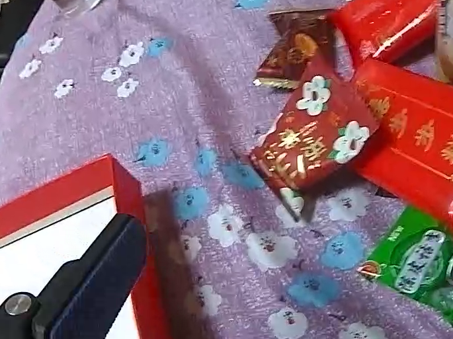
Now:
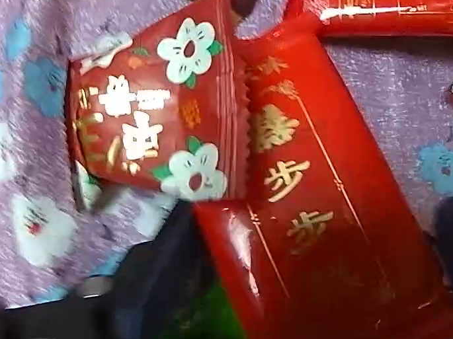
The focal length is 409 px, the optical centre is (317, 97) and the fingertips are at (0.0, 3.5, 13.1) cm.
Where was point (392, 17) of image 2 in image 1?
[412, 30]
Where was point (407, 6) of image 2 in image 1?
[415, 19]
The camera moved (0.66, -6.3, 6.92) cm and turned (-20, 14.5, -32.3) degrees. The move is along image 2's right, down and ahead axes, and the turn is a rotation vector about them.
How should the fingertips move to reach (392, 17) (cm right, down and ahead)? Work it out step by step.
Match in image 1: (412, 30)
Lens distortion: small
Corrected for the turn = (412, 30) rotated by (20, -14.5, 32.3) degrees = (379, -79)
Parallax in y = -79 - 17 = -96 px
Pixels from centre = -79 - 97 = -176 px
Depth = (focal length * move down - pixels from centre * move ahead) / parallax = (409 * (-6.3) - (-176) * 6.92) / (-96) = (-2576.7 - (-1217.92)) / (-96) = -1358.78 / (-96) = 14.2 cm
Right of the camera = (x - centre x) * depth / focal length = (392 - 317) * 14.2 / 409 = 2.6 cm
Down from the camera = (y - centre y) * depth / focal length = (17 - 97) * 14.2 / 409 = -2.8 cm
From the fingertips = (right, down, depth) - fingertips = (2.6, -2.8, 14.2) - (0.0, 3.5, 13.1) = (2.6, -6.3, 1.1) cm
Would the fingertips close on that exact spot? no
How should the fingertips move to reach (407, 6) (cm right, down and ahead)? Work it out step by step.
Match in image 1: (415, 19)
Lens distortion: small
Corrected for the turn = (415, 19) rotated by (20, -14.5, 32.3) degrees = (388, -88)
Parallax in y = -88 - 6 = -94 px
Pixels from centre = -88 - 97 = -185 px
Depth = (focal length * move down - pixels from centre * move ahead) / parallax = (409 * (-6.3) - (-185) * 6.92) / (-94) = (-2576.7 - (-1280.2)) / (-94) = -1296.5 / (-94) = 13.8 cm
Right of the camera = (x - centre x) * depth / focal length = (407 - 317) * 13.8 / 409 = 3.0 cm
Down from the camera = (y - centre y) * depth / focal length = (6 - 97) * 13.8 / 409 = -3.1 cm
From the fingertips = (right, down, depth) - fingertips = (3.0, -3.1, 13.8) - (0.0, 3.5, 13.1) = (3.0, -6.6, 0.7) cm
Would the fingertips close on that exact spot? no
